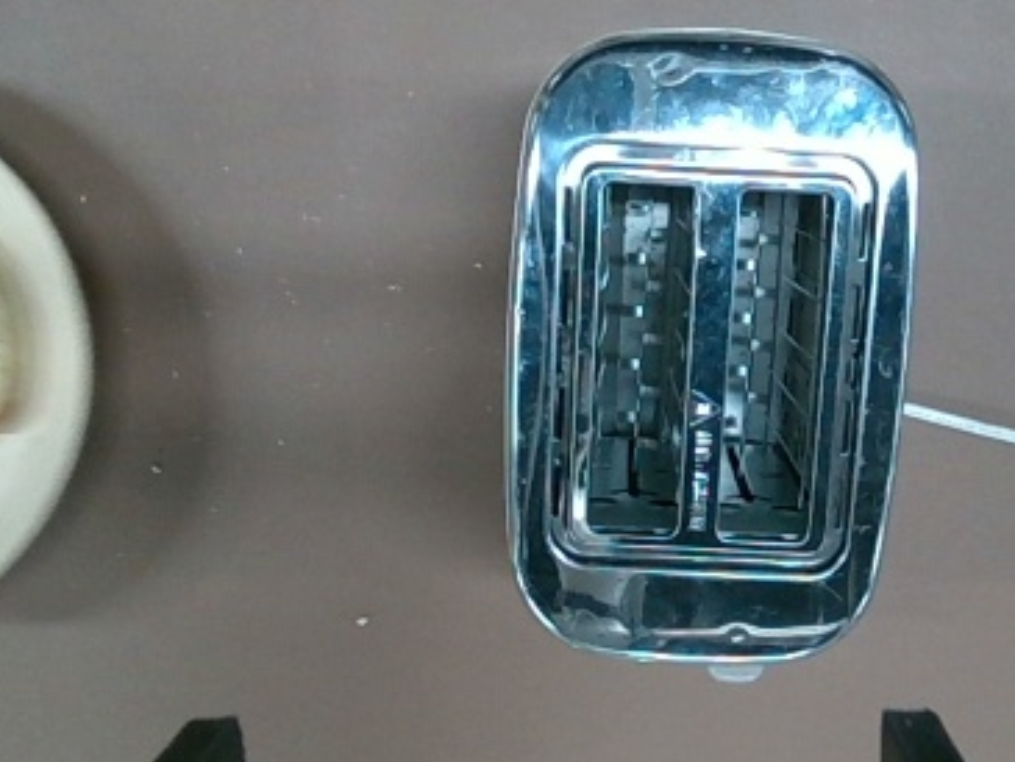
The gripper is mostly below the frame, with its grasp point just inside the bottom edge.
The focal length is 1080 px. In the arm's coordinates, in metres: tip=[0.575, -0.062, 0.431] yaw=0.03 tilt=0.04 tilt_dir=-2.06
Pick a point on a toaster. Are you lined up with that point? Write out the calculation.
Toaster: at (713, 351)
Where the gripper would land: (620, 352)
Gap right in the picture ≈ 0.038 m
Gap up in the picture ≈ 0.016 m
Picture right, in the arm's axes = (cos(yaw), sin(yaw)) = (cos(0.03), sin(0.03)) = (1.000, 0.030)
Picture up, in the arm's axes = (-sin(yaw), cos(yaw)) = (-0.030, 1.000)
Move = gap right × picture right + gap up × picture up = 0.038 × (1.000, 0.030) + 0.016 × (-0.030, 1.000) = (0.038, 0.017) m
Target = tip + move = (0.575, -0.062) + (0.038, 0.017) = (0.613, -0.045) m
Distance to move = √(0.038² + 0.017²) = 0.042 m
Lined up (within 0.02 m)? 0.042 ≥ 0.02, so no
